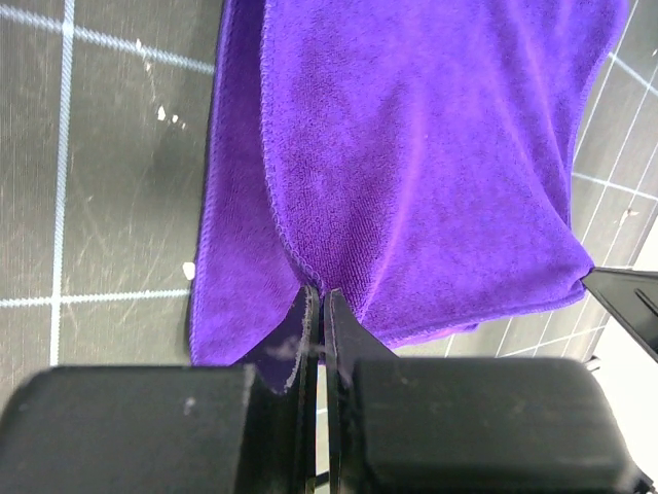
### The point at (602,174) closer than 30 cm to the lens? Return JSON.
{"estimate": false}

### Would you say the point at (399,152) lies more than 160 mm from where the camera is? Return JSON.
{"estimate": true}

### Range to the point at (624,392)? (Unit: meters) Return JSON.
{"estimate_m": 0.717}

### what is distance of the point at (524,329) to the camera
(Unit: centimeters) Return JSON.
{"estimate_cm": 48.1}

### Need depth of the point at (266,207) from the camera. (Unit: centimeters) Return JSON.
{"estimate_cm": 21.6}

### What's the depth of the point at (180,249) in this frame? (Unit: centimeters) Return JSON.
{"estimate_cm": 19.8}

